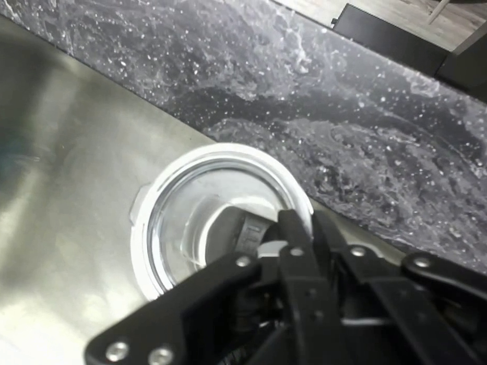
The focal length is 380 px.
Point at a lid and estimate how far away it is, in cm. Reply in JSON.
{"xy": [216, 197], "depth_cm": 19.4}
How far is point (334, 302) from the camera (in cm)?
9.4
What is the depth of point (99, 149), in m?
0.411
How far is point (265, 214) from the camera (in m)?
0.186
